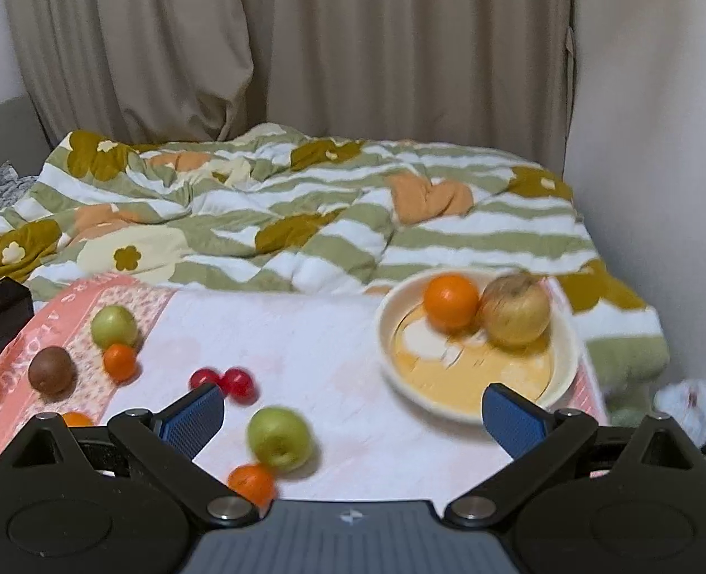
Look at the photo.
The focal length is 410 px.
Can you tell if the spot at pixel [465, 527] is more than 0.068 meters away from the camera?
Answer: no
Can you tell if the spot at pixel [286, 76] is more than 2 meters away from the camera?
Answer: no
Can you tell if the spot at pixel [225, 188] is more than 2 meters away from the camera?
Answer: no
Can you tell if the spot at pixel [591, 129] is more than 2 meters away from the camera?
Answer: no
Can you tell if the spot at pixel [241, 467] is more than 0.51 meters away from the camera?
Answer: no
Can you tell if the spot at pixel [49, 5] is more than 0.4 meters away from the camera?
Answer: yes
